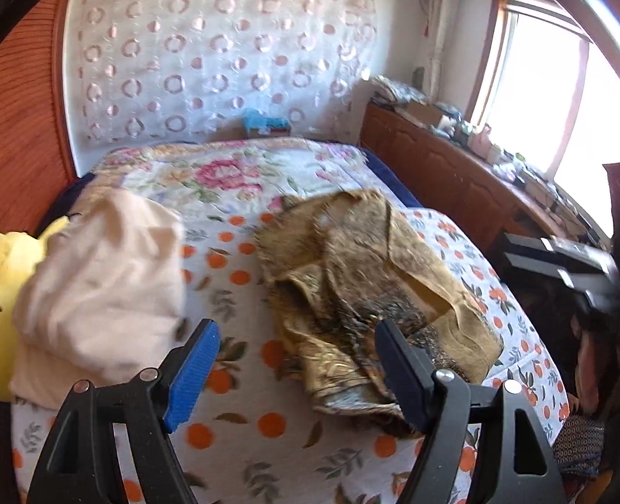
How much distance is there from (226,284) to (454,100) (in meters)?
2.160

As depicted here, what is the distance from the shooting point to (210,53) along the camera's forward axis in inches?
49.62

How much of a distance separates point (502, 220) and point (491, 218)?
0.071 metres

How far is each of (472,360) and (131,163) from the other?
122.8cm

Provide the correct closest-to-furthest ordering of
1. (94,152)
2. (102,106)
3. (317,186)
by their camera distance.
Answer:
(317,186) → (102,106) → (94,152)

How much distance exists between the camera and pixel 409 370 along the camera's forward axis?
0.249ft

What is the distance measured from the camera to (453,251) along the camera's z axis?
0.368 meters

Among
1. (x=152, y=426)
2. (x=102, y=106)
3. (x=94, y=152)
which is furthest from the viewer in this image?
(x=94, y=152)

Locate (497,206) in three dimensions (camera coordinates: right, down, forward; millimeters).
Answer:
(999, -245, 1081)

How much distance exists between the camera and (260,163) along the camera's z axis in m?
1.062

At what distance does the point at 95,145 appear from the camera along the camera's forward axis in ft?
4.292

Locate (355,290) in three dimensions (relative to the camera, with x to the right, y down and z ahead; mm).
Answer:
(37, 31, 207)

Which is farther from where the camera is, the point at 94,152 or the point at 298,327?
the point at 94,152

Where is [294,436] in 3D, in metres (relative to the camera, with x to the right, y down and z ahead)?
(-0.010, 0.135, 0.153)

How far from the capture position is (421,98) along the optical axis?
1.604 meters

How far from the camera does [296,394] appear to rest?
0.179 m

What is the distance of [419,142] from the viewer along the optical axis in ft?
5.083

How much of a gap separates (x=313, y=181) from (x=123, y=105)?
1.544 meters

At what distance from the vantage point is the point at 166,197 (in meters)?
0.773

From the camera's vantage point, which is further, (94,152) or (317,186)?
(94,152)

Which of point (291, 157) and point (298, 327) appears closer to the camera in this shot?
point (298, 327)

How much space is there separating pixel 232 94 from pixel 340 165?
106.3 centimetres

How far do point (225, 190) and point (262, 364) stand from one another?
0.782 metres
